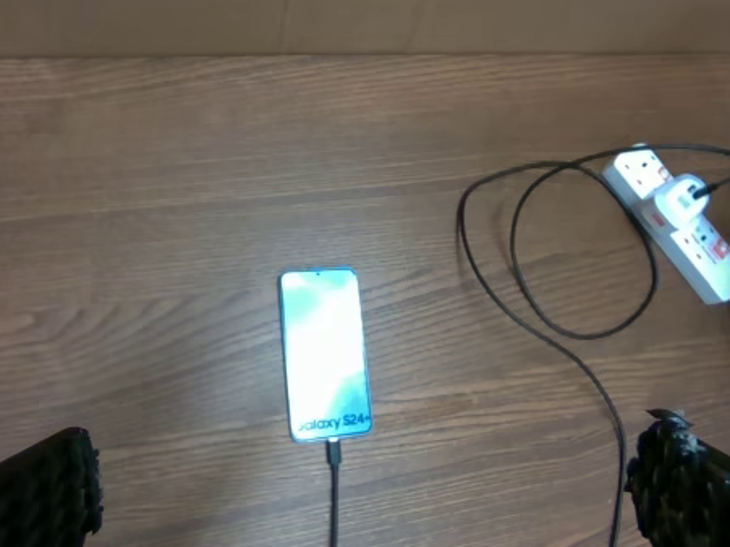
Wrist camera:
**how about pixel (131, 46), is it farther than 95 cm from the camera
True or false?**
false

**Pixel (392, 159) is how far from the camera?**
around 57.2 cm

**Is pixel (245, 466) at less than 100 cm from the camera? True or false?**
true

